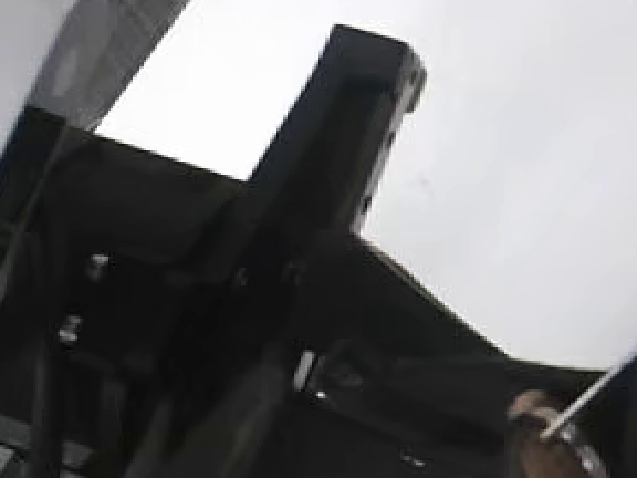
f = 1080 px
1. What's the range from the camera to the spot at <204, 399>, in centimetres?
21 cm, roughly.
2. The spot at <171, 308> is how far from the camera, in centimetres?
20 cm.
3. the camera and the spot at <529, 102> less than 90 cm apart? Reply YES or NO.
YES
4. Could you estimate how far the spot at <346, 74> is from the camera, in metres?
It's 0.23 m away.
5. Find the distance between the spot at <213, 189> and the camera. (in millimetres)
Roughly 222 mm.
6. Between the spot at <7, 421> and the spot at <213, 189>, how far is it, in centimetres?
The distance is about 6 cm.
